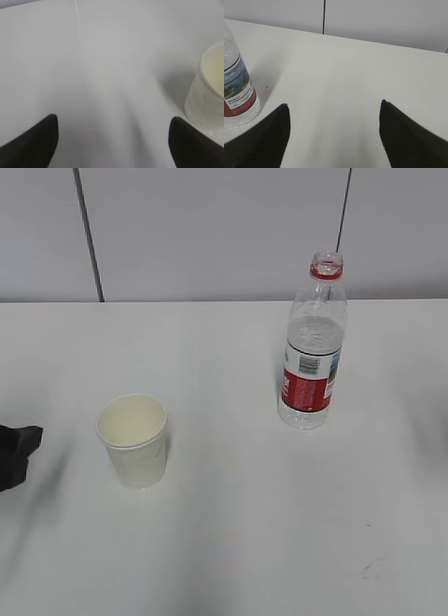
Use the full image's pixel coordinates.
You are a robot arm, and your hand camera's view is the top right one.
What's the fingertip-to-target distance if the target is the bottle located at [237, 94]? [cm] That's about 16.5 cm.
